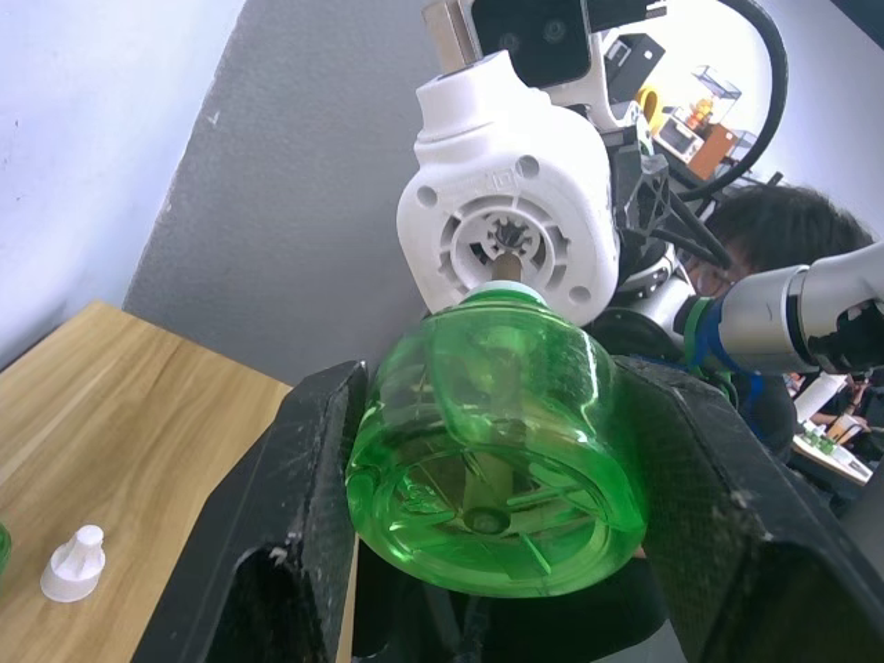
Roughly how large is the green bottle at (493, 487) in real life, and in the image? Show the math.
Actual span ≈ 5.1 cm
Opposite edges: (460, 304), (513, 596)
Span in the image = sqrt((513 - 460)^2 + (596 - 304)^2) = 297 px
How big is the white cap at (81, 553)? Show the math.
Actual span ≈ 4.4 cm
Opposite edges: (58, 601), (95, 527)
Span in the image = sqrt((95 - 58)^2 + (601 - 527)^2) = 83 px
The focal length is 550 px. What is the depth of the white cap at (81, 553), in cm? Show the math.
Distance from the camera = focal length * actual span / span in the image = 550 * 4.4 / 83 = 29.2 cm
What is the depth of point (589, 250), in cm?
13.1
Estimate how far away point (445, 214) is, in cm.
13.4
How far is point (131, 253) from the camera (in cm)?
66.3
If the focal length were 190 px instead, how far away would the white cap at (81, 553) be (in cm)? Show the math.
Distance from the camera = focal length * actual span / span in the image = 190 * 4.4 / 83 = 10.1 cm
